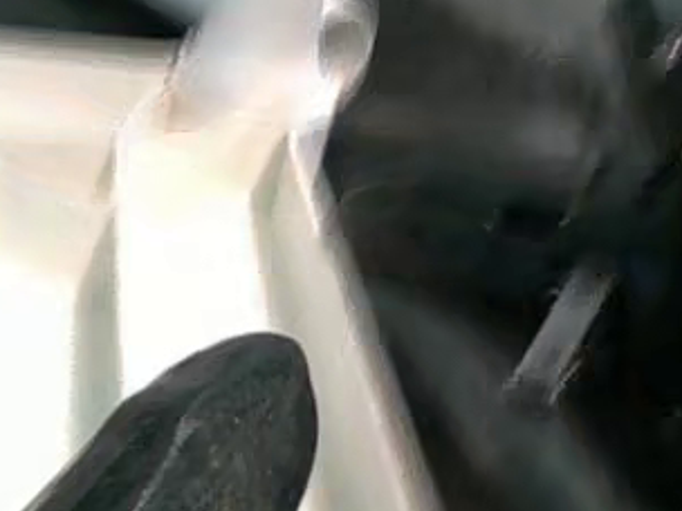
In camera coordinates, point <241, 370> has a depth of 3.5 inches.
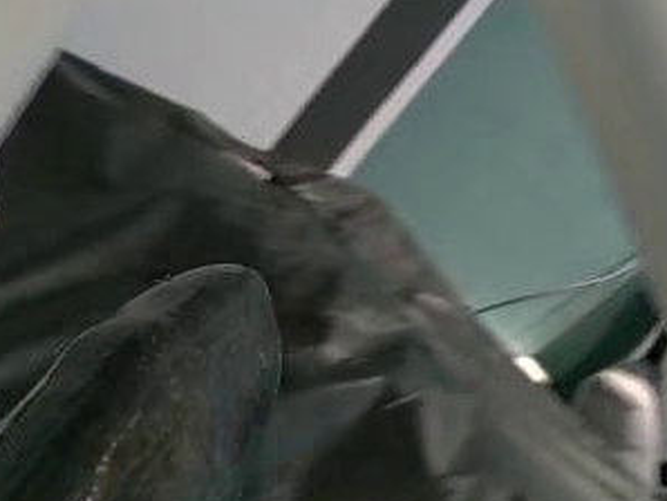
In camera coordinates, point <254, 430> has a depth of 3.9 inches.
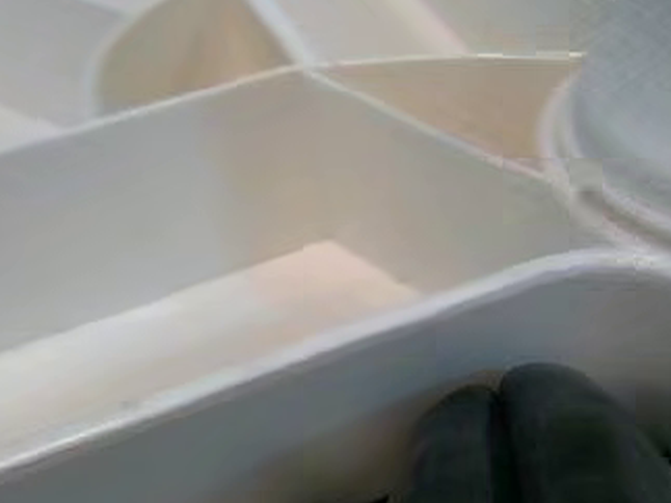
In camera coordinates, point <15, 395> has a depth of 4.8 inches.
